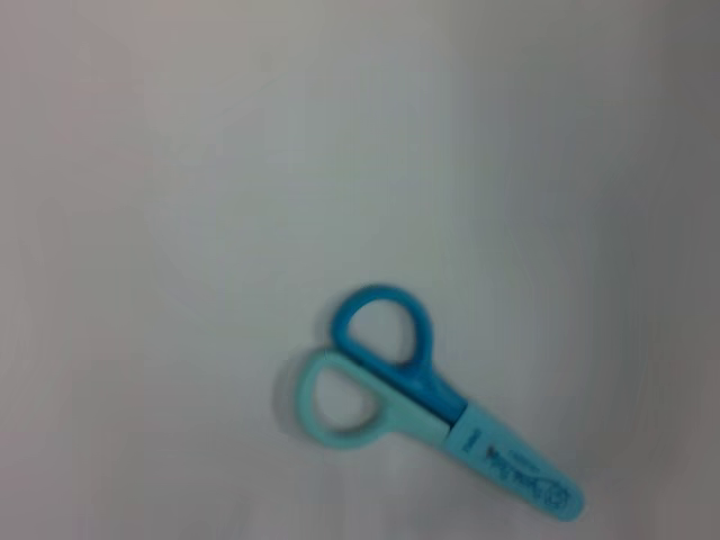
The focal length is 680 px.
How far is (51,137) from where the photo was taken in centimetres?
17.4

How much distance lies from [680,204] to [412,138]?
11.1cm

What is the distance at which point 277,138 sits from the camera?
0.20 metres

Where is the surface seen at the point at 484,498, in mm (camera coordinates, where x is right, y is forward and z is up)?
(41, 240, -80)

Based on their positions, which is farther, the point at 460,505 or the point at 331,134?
the point at 460,505

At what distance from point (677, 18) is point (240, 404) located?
0.20 metres

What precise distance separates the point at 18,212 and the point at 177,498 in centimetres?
9.1

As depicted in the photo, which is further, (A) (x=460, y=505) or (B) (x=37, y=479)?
(A) (x=460, y=505)

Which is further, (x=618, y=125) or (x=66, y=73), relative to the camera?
(x=618, y=125)

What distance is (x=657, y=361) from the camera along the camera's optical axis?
0.855 feet

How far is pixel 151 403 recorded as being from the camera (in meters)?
0.19

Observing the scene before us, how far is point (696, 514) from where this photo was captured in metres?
0.28

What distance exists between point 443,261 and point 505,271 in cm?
2.4

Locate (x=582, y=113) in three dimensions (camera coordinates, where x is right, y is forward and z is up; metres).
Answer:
(0.072, 0.232, 0.053)

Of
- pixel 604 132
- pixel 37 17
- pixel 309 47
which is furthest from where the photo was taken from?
pixel 604 132

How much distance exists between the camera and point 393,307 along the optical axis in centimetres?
21.6

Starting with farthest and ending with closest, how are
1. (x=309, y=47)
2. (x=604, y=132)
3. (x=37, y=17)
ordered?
1. (x=604, y=132)
2. (x=309, y=47)
3. (x=37, y=17)

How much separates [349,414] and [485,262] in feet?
0.22

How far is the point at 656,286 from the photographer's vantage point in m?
0.26

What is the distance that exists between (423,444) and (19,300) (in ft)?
0.42

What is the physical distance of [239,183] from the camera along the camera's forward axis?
0.19m

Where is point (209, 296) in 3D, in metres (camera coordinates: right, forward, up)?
(-0.045, 0.194, -0.007)

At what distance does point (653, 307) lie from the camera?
25.5cm
